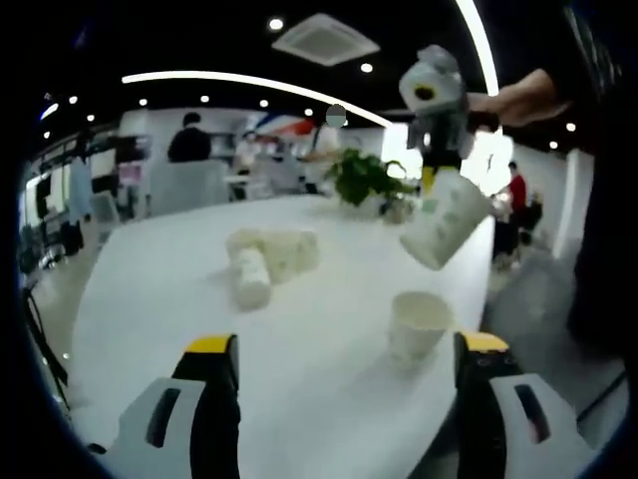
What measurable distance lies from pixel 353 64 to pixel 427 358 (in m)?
4.028

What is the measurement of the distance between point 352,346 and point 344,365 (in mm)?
34

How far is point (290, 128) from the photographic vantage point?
482.0 centimetres

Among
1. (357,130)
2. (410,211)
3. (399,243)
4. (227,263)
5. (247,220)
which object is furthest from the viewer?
(357,130)

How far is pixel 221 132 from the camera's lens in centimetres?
379.8

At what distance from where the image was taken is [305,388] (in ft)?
0.620

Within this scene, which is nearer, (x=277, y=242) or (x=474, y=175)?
(x=277, y=242)

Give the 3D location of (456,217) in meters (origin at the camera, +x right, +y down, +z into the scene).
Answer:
(0.101, -0.025, 0.167)

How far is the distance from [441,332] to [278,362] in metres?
0.185

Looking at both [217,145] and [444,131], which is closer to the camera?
[444,131]

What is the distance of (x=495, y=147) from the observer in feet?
11.746

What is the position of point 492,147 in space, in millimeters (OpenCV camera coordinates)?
(3530, -2291, 3626)

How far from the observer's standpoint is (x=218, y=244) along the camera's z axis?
51.7 cm

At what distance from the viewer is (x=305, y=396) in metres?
0.179

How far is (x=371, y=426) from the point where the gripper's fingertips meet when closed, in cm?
13.1

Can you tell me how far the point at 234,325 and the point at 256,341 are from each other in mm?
46

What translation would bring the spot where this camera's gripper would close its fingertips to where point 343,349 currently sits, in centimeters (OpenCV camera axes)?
(0.5, 8.3, 12.5)

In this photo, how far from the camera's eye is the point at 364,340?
0.267 meters

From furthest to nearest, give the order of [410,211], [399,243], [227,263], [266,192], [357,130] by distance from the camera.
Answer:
[357,130] → [266,192] → [410,211] → [399,243] → [227,263]

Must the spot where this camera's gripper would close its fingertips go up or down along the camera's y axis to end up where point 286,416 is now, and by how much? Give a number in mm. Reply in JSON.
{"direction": "down", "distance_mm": 116}

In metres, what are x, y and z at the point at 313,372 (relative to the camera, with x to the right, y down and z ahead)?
(-0.032, 0.145, 0.211)

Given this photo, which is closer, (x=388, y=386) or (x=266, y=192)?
(x=388, y=386)

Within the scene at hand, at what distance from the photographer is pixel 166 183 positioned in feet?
2.512

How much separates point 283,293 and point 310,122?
5.838 metres

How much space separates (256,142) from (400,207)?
4.628 m

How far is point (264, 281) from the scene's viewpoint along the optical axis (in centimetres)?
29.8

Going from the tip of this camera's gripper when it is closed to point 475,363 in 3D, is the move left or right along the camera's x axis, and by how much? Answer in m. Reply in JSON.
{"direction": "right", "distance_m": 0.060}
